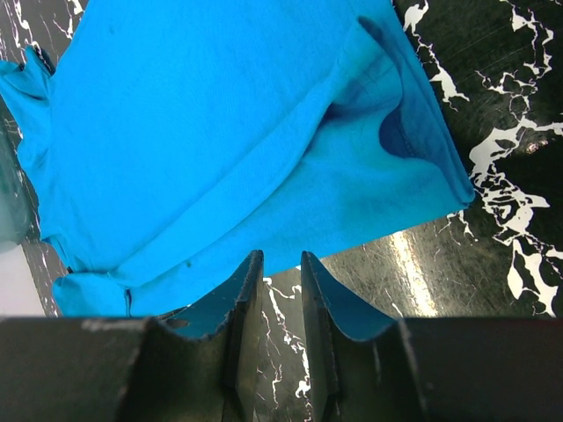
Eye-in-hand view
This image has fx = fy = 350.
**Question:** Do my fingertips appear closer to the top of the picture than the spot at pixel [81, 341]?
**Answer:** yes

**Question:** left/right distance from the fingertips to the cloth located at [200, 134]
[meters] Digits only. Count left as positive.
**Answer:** +0.070

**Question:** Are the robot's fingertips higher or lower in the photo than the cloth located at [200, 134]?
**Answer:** lower

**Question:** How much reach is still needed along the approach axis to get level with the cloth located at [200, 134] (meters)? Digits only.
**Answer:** 0.159

